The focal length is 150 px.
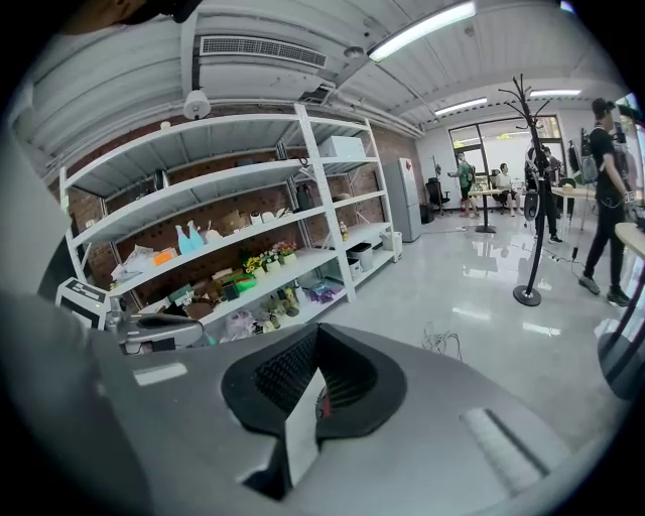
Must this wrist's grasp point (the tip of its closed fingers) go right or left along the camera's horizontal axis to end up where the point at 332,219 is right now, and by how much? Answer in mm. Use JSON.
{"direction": "right", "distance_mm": 106}

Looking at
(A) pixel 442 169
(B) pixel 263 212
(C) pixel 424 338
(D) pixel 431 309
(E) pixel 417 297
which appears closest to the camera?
(C) pixel 424 338

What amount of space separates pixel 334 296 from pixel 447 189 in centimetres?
486.7

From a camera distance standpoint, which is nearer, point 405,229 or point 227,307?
point 227,307

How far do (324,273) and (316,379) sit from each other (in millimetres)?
1273

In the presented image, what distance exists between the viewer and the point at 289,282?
4.792 feet

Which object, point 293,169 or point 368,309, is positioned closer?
point 293,169

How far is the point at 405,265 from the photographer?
73.30 inches

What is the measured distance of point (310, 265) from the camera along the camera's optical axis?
121.0cm

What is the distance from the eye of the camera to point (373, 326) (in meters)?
1.134

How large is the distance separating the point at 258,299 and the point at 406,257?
2040 millimetres

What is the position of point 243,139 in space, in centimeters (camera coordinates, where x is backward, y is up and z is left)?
(-106.3, 103.9, 67.9)

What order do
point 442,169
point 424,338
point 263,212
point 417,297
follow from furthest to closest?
point 442,169
point 263,212
point 417,297
point 424,338

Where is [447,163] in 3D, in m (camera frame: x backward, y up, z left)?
(-3.203, 2.686, -3.660)

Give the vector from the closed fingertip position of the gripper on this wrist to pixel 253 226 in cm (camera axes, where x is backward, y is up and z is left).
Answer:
(-83.3, 25.6, 43.1)

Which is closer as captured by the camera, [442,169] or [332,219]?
[332,219]

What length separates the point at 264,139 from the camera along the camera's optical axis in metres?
1.199

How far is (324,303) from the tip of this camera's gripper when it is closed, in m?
1.291

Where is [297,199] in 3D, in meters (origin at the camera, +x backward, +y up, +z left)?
(-1.179, 0.471, 0.183)

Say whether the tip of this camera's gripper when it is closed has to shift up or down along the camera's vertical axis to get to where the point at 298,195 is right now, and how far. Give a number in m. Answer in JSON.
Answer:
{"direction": "up", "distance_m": 0.549}

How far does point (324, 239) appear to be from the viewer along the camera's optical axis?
192.6 centimetres

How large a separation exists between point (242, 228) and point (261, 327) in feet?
2.626

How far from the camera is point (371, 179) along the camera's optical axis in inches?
98.02

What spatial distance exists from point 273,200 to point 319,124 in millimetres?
906

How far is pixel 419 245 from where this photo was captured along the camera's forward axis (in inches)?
90.52

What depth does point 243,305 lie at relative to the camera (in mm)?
1442

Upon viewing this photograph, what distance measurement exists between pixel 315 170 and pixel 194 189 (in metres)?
0.899
